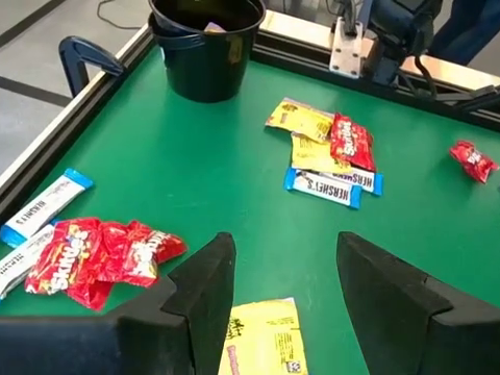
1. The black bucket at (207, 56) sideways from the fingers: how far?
7.3 centimetres to the left
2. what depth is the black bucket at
40.2 centimetres
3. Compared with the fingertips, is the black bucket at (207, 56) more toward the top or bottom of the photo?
Top
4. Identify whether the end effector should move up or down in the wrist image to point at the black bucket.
Up
